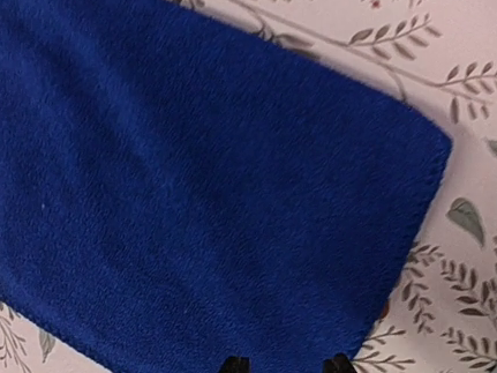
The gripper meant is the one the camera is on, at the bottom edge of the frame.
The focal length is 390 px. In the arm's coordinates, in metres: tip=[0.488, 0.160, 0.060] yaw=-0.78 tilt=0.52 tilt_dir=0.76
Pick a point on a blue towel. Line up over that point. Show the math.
Blue towel: at (188, 198)
Spot straight below the gripper: (284, 321)
Error right in the picture ≈ -0.034 m
Error up in the picture ≈ 0.047 m
Picture right, in the arm's axes = (cos(yaw), sin(yaw)) = (cos(-0.78), sin(-0.78)) = (0.711, -0.703)
Picture up, in the arm's axes = (-sin(yaw), cos(yaw)) = (0.703, 0.711)
Move = error right × picture right + error up × picture up = -0.034 × (0.711, -0.703) + 0.047 × (0.703, 0.711) = (0.009, 0.057) m
Goal = tip + move = (0.488, 0.160) + (0.009, 0.057) = (0.497, 0.217) m
Distance to move = √(0.009² + 0.057²) = 0.058 m
Lined up before moving (within 0.02 m)? 0.058 ≥ 0.02, so no
